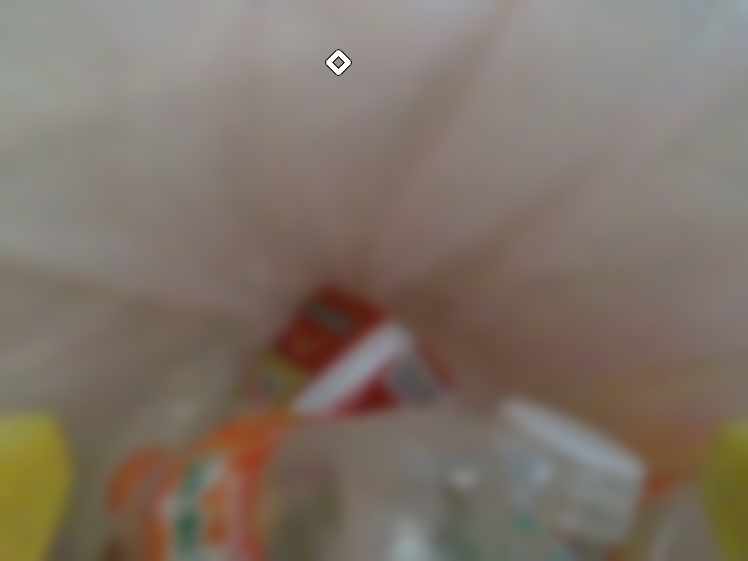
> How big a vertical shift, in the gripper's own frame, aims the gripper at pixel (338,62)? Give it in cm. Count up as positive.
3.7
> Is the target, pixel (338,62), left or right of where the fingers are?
left
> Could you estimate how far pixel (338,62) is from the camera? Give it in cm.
14.4
